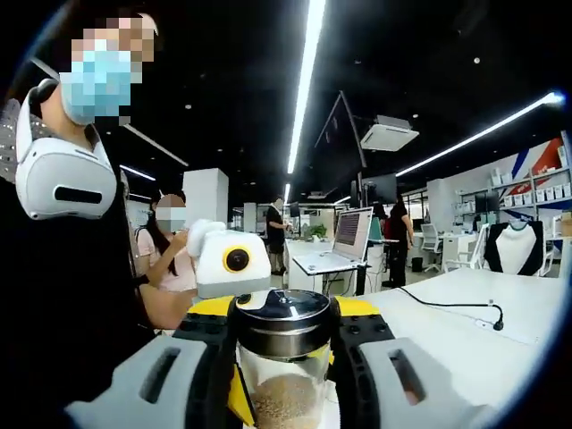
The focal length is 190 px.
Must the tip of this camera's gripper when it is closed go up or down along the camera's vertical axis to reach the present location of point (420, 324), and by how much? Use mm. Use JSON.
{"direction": "down", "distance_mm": 253}

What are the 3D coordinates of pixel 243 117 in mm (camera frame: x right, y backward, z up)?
(-701, -2956, 1697)

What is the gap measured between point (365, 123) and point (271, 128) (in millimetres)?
1744

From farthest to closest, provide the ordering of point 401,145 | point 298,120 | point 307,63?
point 401,145
point 298,120
point 307,63

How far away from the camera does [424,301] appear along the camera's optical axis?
1.568 ft

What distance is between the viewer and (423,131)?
2757 mm

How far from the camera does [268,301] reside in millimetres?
98

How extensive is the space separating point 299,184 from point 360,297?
5609 millimetres

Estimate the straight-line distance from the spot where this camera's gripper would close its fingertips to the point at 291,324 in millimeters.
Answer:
49

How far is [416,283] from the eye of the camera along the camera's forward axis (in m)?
0.675

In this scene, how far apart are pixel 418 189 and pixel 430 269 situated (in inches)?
125.15

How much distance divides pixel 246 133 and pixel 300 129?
4.252ft

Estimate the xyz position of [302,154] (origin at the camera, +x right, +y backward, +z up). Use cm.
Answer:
(47.1, -448.3, 147.9)

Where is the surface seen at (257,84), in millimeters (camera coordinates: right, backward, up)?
(-354, -2148, 1794)

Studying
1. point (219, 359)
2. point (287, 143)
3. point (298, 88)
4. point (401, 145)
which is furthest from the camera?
point (287, 143)

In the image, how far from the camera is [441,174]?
4284 millimetres

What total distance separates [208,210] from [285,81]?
150.41 inches

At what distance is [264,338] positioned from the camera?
7.8 centimetres

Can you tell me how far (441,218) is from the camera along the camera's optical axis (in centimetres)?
406.8

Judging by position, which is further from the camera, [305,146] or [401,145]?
[305,146]

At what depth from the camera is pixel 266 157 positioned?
4673mm

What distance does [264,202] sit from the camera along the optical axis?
6065 mm

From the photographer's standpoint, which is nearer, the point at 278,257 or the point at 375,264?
the point at 375,264

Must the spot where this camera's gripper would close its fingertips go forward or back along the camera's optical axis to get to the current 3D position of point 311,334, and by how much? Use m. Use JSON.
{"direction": "back", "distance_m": 0.048}

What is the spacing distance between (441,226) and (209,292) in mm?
6090

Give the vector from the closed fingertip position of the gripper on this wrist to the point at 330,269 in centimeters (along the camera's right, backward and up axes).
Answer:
(17.5, -58.6, -16.6)

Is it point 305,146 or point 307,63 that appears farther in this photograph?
point 305,146
